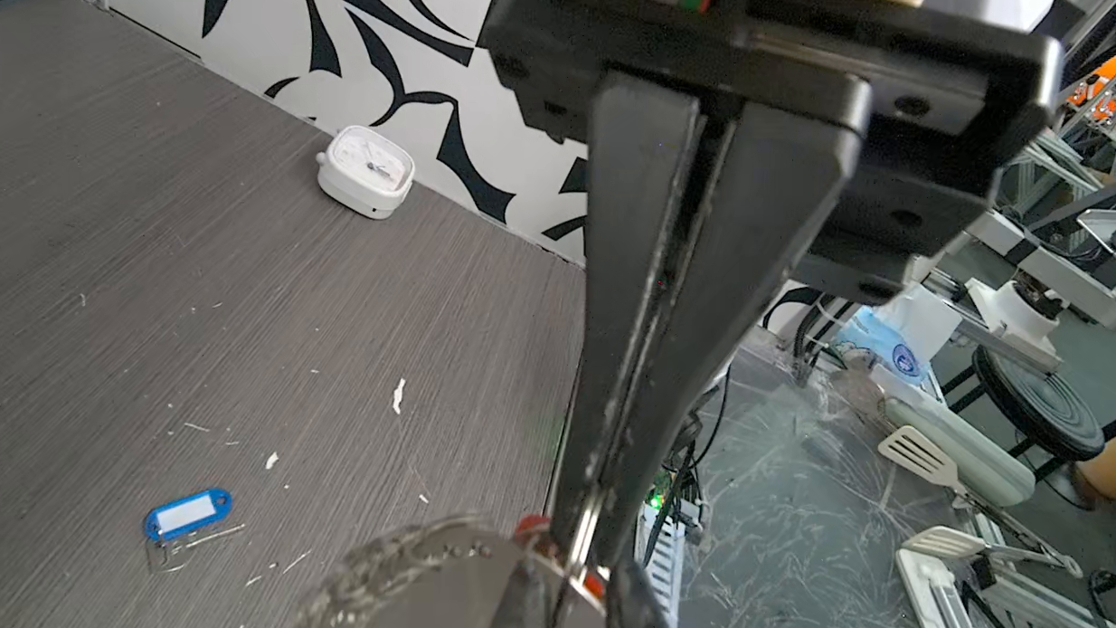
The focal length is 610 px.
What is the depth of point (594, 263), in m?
0.107
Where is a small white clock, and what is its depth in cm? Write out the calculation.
Position in the image: (369, 170)
Endpoints: (343, 206), (385, 138)
Size in the image = √((385 − 343)² + (206 − 138)²) = 80 px
Actual size ≈ 9.0 cm
Depth = focal length × actual size / size in the image = 610 × 9.0 / 80 = 68.6 cm
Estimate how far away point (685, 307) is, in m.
0.103
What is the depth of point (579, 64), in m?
0.114
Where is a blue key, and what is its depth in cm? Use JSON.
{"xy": [184, 512], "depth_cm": 39.4}
